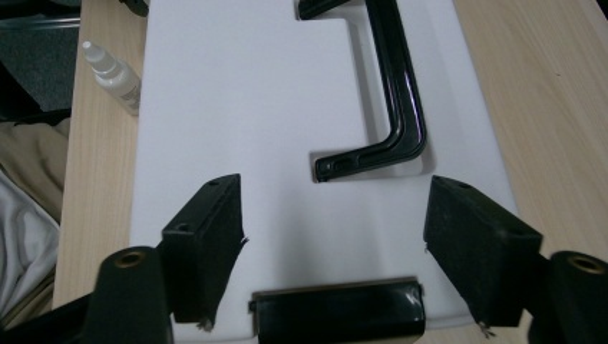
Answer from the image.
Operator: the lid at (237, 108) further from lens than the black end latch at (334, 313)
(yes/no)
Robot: Yes
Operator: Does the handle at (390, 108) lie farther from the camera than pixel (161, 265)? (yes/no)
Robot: Yes
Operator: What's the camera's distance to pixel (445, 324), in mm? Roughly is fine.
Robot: 127 mm
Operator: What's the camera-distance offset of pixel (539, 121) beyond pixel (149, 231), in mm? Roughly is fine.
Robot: 186 mm
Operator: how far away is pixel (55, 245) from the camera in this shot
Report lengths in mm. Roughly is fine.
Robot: 352 mm
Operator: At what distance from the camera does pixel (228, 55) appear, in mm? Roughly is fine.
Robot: 164 mm
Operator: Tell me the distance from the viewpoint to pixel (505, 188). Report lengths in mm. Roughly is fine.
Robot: 143 mm
